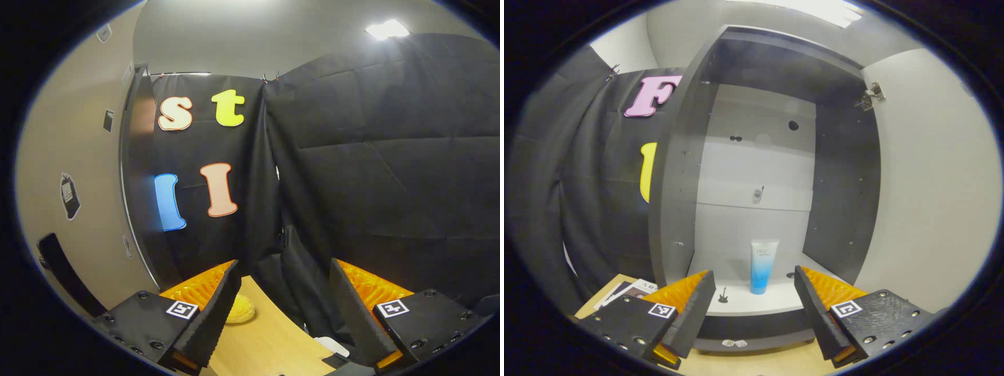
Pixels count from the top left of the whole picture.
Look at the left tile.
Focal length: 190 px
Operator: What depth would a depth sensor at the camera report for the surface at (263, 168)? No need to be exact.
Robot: 101 centimeters
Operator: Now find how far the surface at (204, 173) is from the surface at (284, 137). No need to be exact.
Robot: 47 centimeters
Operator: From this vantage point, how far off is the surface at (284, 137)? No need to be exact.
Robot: 90 centimeters
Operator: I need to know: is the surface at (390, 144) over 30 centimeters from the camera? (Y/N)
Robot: Y
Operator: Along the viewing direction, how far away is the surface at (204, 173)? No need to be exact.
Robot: 91 centimeters
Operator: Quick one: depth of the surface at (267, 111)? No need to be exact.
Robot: 102 centimeters
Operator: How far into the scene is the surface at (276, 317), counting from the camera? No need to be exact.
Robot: 51 centimeters
